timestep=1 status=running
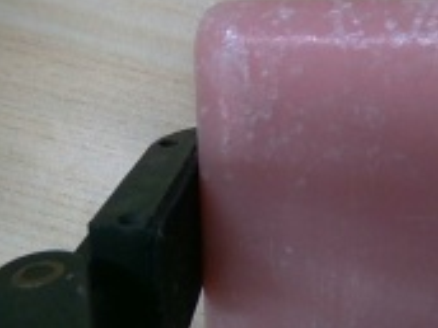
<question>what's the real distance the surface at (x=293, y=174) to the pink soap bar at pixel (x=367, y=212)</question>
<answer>12 mm.</answer>
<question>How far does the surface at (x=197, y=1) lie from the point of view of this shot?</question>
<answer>111 mm.</answer>
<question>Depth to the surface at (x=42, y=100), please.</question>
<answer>125 mm.</answer>
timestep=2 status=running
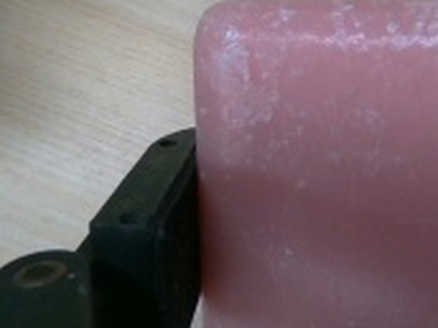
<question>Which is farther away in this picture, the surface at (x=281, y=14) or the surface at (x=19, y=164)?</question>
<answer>The surface at (x=19, y=164).</answer>
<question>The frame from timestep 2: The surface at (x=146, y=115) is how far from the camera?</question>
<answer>164 mm.</answer>
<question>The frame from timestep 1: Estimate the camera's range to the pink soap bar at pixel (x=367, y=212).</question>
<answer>76 mm.</answer>
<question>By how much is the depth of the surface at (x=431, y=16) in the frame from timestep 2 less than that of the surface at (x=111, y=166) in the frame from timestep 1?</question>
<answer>53 mm.</answer>
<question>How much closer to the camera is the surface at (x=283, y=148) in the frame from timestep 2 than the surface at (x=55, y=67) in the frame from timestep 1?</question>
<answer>44 mm.</answer>
